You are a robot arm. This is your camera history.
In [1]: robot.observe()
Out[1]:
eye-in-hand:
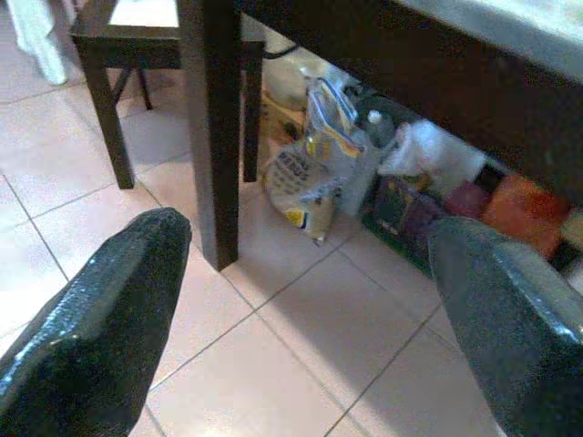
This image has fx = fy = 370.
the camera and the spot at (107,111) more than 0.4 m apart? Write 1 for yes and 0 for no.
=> 1
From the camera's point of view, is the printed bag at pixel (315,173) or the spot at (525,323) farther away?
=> The printed bag at pixel (315,173) is the more distant one.
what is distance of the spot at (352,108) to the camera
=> 0.860 m, roughly.
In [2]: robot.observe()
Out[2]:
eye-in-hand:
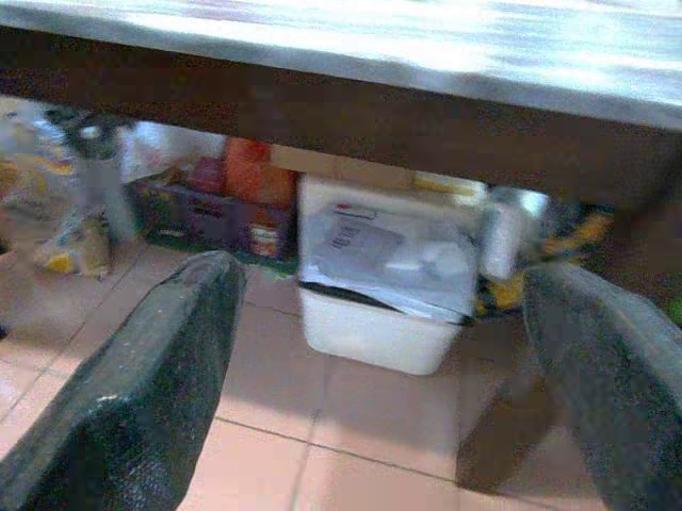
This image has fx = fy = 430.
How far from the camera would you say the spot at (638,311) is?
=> It's roughly 0.073 m from the lens.
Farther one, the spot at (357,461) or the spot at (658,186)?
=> It would be the spot at (357,461).
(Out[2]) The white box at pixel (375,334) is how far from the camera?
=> I'd say 0.853 m.
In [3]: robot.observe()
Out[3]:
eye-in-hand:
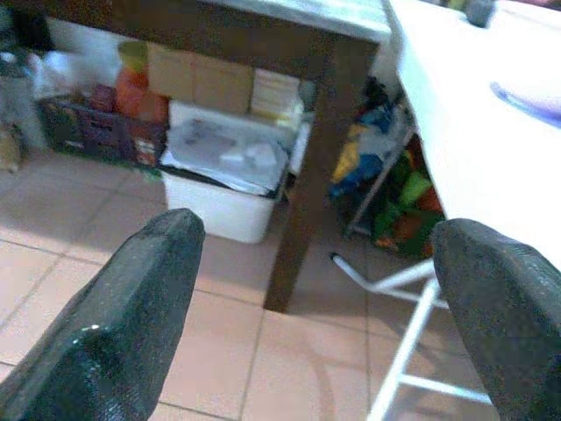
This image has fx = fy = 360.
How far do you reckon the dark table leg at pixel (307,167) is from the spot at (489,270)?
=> 0.569 m
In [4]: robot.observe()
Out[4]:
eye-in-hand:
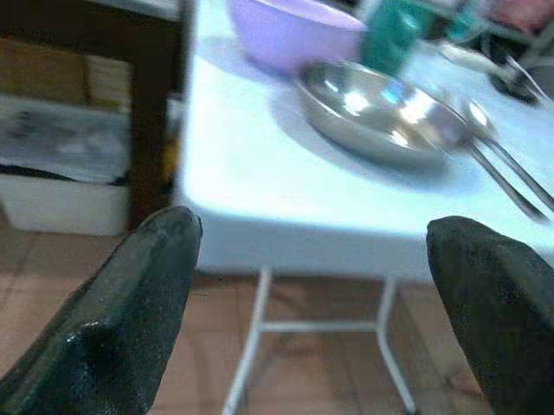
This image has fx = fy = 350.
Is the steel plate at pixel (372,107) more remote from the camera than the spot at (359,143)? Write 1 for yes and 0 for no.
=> 1
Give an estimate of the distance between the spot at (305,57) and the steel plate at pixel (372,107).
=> Roughly 0.081 m.
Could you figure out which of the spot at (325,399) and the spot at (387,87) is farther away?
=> The spot at (325,399), I'd say.
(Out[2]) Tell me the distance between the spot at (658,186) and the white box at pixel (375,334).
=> They're about 0.587 m apart.
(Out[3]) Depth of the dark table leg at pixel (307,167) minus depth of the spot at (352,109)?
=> by 0.090 m
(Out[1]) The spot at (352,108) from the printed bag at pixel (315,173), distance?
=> The distance is about 0.174 m.
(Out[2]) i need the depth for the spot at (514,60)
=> About 0.307 m from the camera.
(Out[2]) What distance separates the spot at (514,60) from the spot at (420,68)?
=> roughly 0.071 m
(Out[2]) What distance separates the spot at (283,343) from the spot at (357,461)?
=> approx 0.295 m
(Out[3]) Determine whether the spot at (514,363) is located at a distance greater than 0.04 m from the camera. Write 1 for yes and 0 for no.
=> 1
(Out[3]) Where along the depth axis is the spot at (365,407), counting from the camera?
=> Looks like 0.809 m.
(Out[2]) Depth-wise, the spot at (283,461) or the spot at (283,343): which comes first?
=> the spot at (283,461)
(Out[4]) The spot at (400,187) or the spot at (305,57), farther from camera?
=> The farther one is the spot at (305,57).
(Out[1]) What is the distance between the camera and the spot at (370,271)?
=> Somewhere near 0.947 m.
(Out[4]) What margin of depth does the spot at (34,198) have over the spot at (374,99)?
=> Estimated 0.571 m.
